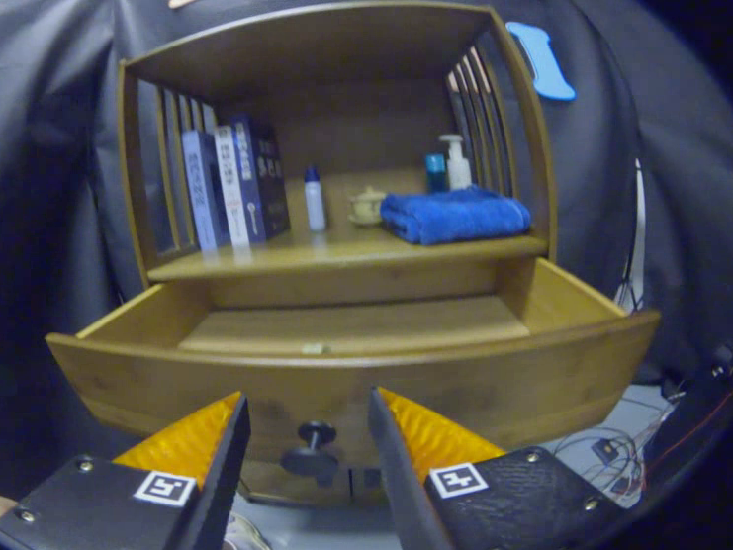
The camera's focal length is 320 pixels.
<question>How far from the camera would you say the surface at (47, 153) is? Round it. Don't use digits.</question>
<answer>thirty-eight centimetres</answer>
<question>Estimate, in the real 3D scene, the distance from the surface at (477, 175) to the surface at (172, 149). Round it. Don't use digits.</question>
<answer>fifty-six centimetres</answer>
<question>how far apart the surface at (176, 274) and the surface at (47, 153)
Round it. Don't use digits.</question>
<answer>fifty-one centimetres</answer>
<question>I need to know if the surface at (233, 292) is closer than 30 centimetres to the camera.</question>
<answer>no</answer>
<question>Ranking the surface at (321, 244) and the surface at (176, 274) by distance from the camera, which comes out farther?</question>
<answer>the surface at (321, 244)</answer>
